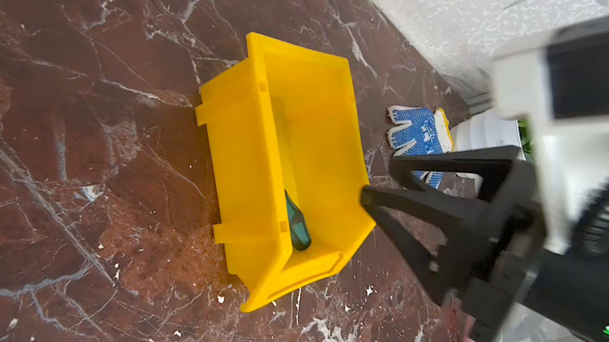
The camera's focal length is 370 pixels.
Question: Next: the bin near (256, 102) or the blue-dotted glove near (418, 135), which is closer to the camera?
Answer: bin

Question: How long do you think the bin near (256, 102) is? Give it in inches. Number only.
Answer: 7.3

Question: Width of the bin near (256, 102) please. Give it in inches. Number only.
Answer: 4.9

